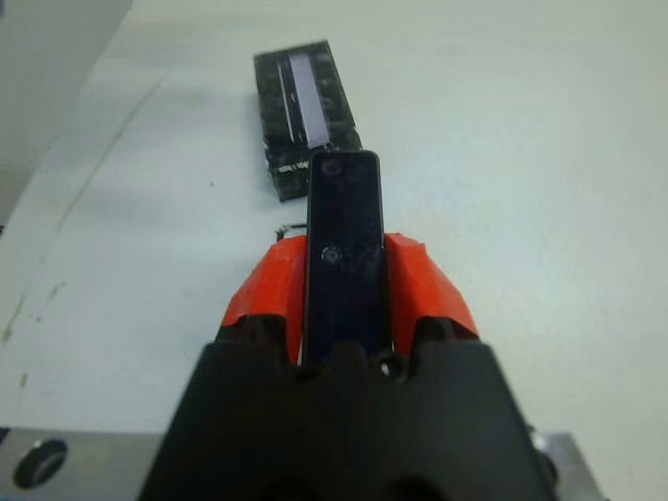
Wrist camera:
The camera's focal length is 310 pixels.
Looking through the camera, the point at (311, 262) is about 11 cm away.
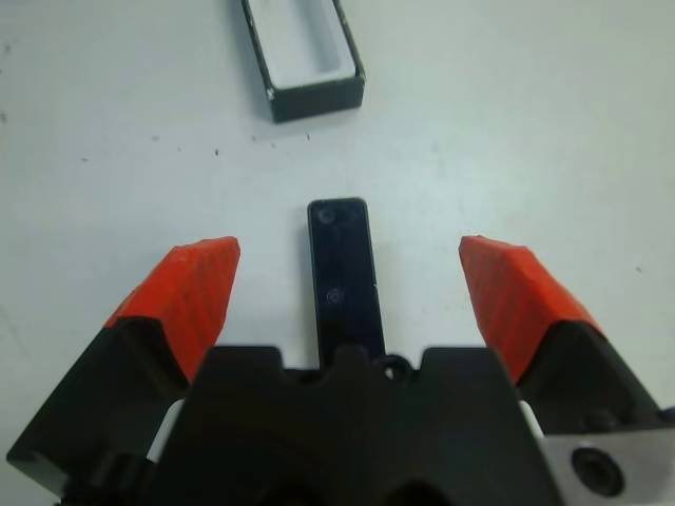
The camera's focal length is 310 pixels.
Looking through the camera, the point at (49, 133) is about 15 cm away.
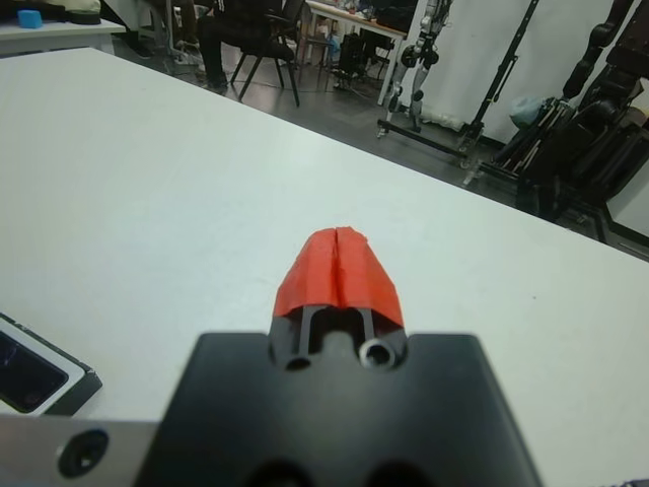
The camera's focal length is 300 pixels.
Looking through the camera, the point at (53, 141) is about 38 cm away.
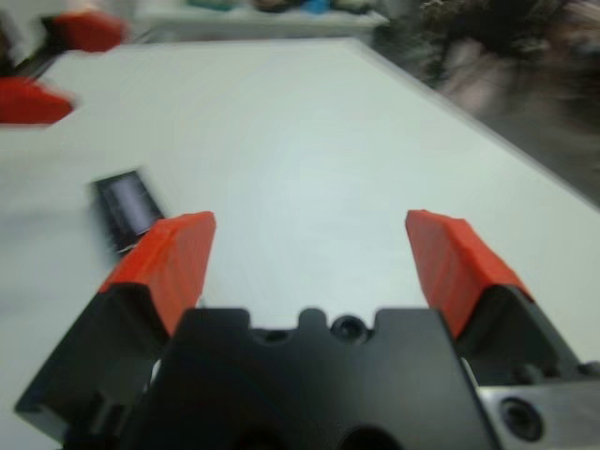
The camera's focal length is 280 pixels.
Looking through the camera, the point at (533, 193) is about 39 cm away.
